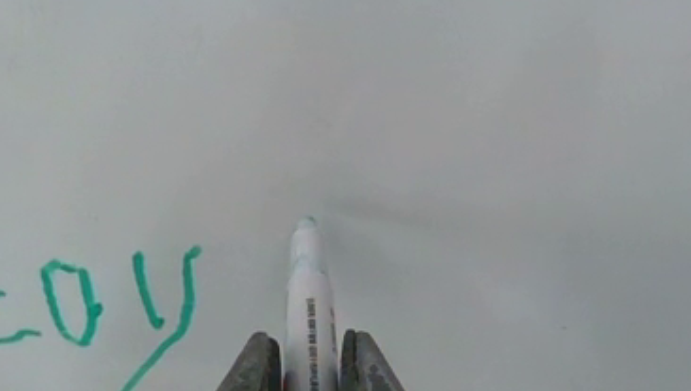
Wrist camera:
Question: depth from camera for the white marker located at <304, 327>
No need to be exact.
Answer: It's about 15 cm away.

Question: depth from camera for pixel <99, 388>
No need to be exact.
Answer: It's about 25 cm away.

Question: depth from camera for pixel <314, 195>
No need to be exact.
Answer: It's about 21 cm away.

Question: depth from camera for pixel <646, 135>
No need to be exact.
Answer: It's about 20 cm away.

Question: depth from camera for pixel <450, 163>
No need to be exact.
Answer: It's about 20 cm away.

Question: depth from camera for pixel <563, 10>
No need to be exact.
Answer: It's about 18 cm away.

